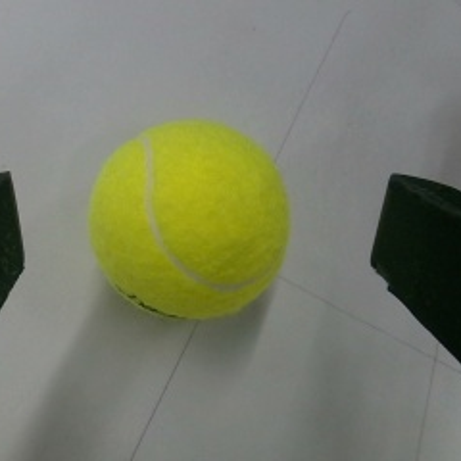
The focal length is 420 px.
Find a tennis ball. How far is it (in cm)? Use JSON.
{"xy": [189, 212], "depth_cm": 11.0}
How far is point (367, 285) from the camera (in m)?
0.178
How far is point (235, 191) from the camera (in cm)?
11.3
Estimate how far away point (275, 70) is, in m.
0.229
